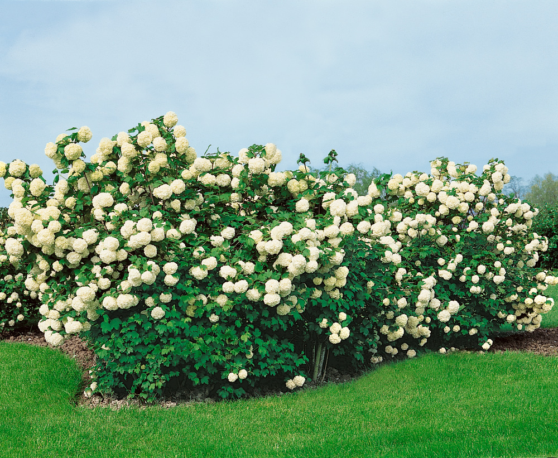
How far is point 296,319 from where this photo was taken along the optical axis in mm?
5480

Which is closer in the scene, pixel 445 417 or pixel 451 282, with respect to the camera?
pixel 445 417

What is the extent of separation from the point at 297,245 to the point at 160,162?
1.74 m

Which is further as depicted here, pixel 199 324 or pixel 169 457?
pixel 199 324

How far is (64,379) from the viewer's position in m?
6.40

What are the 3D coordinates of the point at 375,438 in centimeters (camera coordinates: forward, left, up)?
(441, -84, -183)

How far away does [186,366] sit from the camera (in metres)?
5.33

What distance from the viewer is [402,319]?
6.40m

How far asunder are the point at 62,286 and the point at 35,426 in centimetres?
142

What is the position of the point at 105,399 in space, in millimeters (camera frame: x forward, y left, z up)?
(5688, 1956, -1921)

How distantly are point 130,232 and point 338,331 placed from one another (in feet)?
8.15

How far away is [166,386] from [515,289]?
546 centimetres

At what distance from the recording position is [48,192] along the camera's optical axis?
5.50 m

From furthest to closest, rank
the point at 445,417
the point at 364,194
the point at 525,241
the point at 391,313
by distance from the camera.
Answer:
the point at 364,194 → the point at 525,241 → the point at 391,313 → the point at 445,417

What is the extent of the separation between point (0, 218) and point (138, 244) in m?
6.51

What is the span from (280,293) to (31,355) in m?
4.79

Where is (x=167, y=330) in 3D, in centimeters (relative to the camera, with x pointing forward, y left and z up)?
(516, 114, -104)

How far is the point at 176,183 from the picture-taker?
527 cm

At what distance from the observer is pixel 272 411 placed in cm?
506

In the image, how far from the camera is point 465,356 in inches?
275

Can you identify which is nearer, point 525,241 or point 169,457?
point 169,457

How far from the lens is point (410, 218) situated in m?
6.90

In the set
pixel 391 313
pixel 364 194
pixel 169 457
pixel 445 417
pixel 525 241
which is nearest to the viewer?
pixel 169 457
